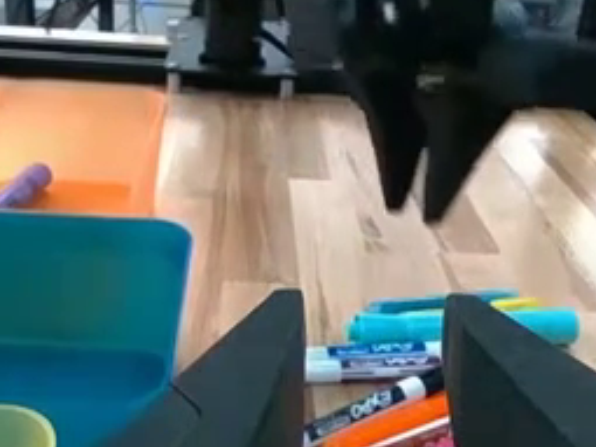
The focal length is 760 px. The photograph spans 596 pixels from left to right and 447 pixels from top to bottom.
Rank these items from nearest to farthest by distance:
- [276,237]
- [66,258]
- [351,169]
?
[66,258]
[276,237]
[351,169]

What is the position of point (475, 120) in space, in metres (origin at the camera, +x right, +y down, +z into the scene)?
(0.084, -0.049, 0.355)

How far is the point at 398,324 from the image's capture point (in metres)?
0.372

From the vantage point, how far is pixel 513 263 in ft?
1.579

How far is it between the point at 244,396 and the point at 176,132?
588 millimetres

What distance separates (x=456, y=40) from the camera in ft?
1.073

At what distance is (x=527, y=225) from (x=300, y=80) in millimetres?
318

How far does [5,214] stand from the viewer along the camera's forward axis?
339 mm

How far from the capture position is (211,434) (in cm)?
6.6

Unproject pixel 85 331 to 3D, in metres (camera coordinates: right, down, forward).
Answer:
(-0.102, 0.051, 0.367)

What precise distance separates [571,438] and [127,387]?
1.009 feet

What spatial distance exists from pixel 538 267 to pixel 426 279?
3.10 inches

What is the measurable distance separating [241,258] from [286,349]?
379mm

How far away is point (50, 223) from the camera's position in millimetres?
341

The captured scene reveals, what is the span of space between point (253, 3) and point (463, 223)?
331 millimetres

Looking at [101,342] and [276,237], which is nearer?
[101,342]

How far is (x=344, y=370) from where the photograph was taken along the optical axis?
350 mm

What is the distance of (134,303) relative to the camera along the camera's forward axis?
36.0 centimetres

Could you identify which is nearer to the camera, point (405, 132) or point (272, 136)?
point (405, 132)

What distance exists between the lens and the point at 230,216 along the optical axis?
1.677 feet

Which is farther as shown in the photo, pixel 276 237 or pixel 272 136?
pixel 272 136

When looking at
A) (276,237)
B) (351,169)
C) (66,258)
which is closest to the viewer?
(66,258)

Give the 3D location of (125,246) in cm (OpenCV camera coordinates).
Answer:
(-7.8, 1.0, 34.5)
